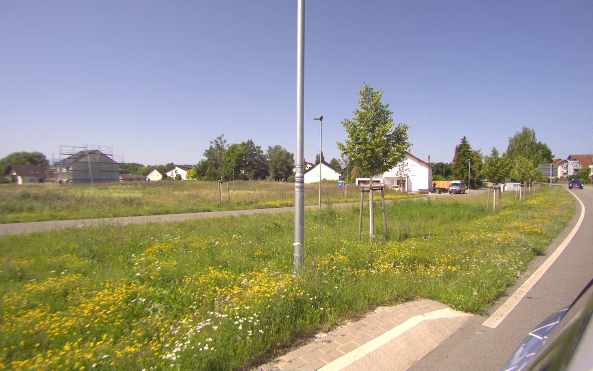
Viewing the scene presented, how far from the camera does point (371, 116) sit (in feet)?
30.7

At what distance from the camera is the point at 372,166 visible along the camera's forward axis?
9134mm

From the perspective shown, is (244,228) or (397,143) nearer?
(397,143)

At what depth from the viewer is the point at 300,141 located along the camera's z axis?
14.0 ft

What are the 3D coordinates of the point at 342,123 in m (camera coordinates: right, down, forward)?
(1.50, -1.72, 9.32)

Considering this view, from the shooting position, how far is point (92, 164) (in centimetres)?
7496

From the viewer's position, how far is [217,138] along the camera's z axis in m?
20.5

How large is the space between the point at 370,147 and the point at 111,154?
84.3 metres

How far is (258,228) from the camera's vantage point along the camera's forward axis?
8.92 metres

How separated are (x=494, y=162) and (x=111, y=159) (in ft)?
272

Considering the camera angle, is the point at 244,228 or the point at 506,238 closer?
the point at 506,238

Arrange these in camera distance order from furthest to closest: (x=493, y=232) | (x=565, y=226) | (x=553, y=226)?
(x=565, y=226), (x=553, y=226), (x=493, y=232)

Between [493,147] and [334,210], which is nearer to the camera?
[334,210]

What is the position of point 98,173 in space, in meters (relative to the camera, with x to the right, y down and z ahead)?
(-48.20, -1.99, 76.02)

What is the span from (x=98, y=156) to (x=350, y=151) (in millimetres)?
83799

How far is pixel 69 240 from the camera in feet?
23.5

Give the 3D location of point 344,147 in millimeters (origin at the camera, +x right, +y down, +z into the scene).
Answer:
(1528, -954, 8940)

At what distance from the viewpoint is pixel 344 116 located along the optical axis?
29.7 feet

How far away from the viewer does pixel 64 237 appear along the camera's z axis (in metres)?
7.43

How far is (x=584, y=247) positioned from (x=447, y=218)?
884 centimetres

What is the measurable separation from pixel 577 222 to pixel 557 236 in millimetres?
4431

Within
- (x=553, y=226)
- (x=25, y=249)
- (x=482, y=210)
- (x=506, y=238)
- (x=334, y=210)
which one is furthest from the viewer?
(x=482, y=210)

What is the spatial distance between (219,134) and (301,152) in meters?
16.6
